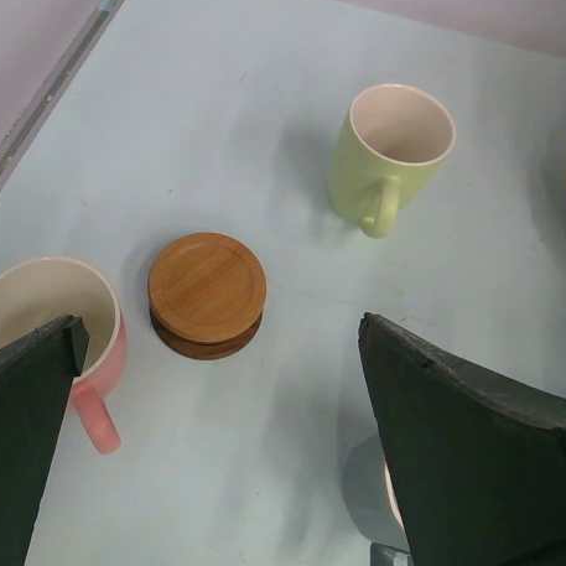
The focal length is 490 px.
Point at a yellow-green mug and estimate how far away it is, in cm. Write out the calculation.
Position in the image: (396, 138)
Opposite edges: (338, 213), (426, 93)
Span in pixels = √((426 − 338)² + (213 − 93)²) = 149 px
True span ≈ 11.7 cm
Depth = focal length × true span / span in pixels = 490 × 11.7 / 149 = 38.5 cm
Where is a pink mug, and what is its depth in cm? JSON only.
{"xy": [41, 290], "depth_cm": 30.5}
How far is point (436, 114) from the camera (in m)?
0.38
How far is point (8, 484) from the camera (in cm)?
10.3
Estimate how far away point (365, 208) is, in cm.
39.4
